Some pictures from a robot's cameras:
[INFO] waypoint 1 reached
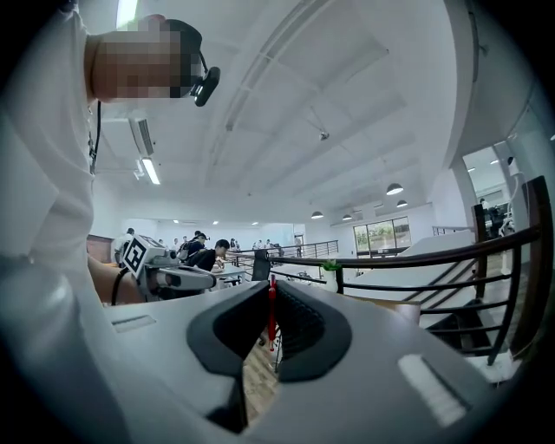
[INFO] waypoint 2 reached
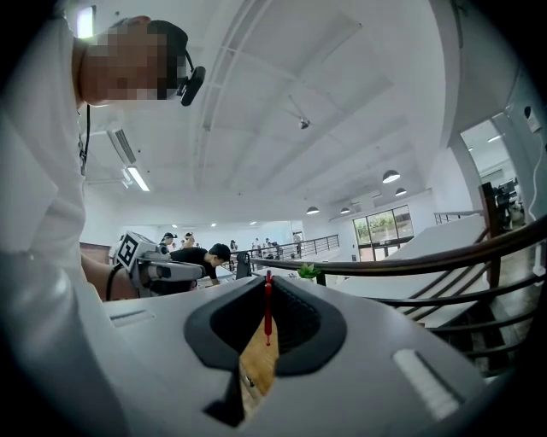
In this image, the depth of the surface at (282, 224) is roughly 6.82 m.
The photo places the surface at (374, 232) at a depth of 6.47 m.
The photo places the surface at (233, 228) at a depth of 6.20 m.
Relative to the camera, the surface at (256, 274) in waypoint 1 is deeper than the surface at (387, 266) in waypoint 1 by 1.13 m.
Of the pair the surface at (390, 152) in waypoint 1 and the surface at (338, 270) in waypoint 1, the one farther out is the surface at (390, 152) in waypoint 1.
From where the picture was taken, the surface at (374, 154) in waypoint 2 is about 3.92 m away.
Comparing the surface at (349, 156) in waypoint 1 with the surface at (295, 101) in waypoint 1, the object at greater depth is the surface at (349, 156) in waypoint 1.
